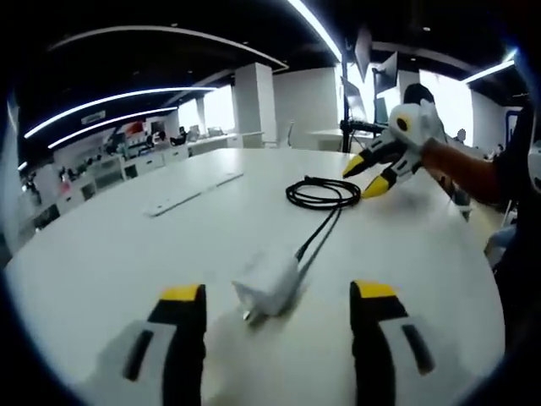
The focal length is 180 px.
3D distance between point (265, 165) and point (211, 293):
49.5 centimetres
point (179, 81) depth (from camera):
371.1 centimetres
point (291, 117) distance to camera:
471.3 centimetres
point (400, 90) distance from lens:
286.6 centimetres
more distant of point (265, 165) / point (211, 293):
point (265, 165)
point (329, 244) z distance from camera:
20.9 centimetres
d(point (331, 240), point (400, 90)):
484.5 centimetres
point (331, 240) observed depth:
21.4 centimetres
